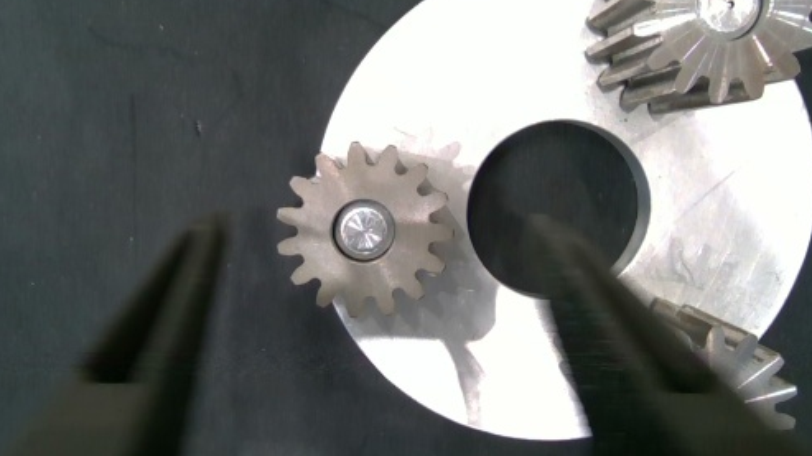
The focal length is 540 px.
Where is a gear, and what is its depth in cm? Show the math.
Pixel: (368, 229)
Edges: (361, 146), (368, 296)
Size in the image = √((368 - 361)² + (296 - 146)²) = 150 px
Physical size ≈ 3.7 cm
Distance from the camera = focal length · physical size / size in the image = 540 · 3.7 / 150 = 13.3 cm
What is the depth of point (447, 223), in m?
0.146
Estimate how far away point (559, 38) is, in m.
0.143
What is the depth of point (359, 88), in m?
0.150
